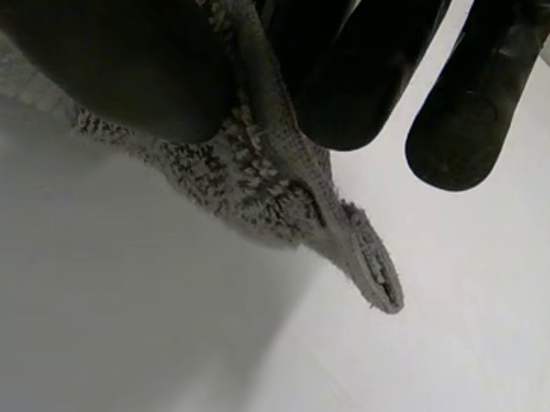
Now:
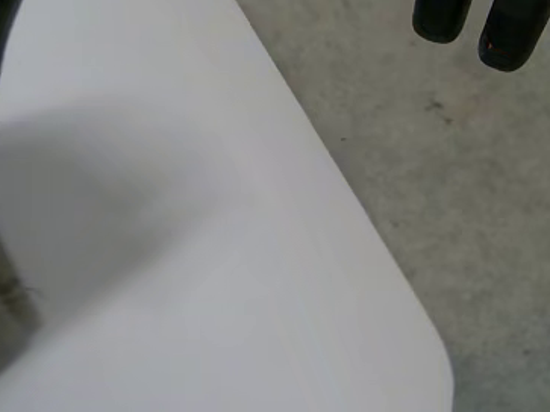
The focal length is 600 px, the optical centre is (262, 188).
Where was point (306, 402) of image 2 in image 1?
[541, 182]
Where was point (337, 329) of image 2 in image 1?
[549, 141]
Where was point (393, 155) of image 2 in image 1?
out of view
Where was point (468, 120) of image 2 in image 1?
out of view
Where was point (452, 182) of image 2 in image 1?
out of view
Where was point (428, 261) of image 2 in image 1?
out of view
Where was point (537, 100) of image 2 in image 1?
out of view
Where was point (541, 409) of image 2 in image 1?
out of view
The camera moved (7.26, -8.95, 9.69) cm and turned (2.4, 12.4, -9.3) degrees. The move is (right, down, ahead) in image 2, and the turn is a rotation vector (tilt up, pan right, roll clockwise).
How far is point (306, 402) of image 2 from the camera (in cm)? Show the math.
Match in image 1: (541, 182)
Lens distortion: small
Without the rotation = (541, 182) rotated by (-2.4, -12.4, 9.3) degrees = (392, 239)
Disparity in y = 239 − 402 = -163 px
Pixels from centre = 239 − 188 = 51 px
Depth = (focal length × move down − pixels from centre × move ahead) / disparity = (600 × (-8.95) − 51 × 9.69) / (-163) = (-5370 − 494.19) / (-163) = -5864.19 / (-163) = 36.0 cm
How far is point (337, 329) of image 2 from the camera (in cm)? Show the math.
Match in image 1: (549, 141)
Lens distortion: small
Without the rotation = (549, 141) rotated by (-2.4, -12.4, 9.3) degrees = (404, 202)
Disparity in y = 202 − 329 = -127 px
Pixels from centre = 202 − 188 = 14 px
Depth = (focal length × move down − pixels from centre × move ahead) / disparity = (600 × (-8.95) − 14 × 9.69) / (-127) = (-5370 − 135.66) / (-127) = -5505.66 / (-127) = 43.4 cm
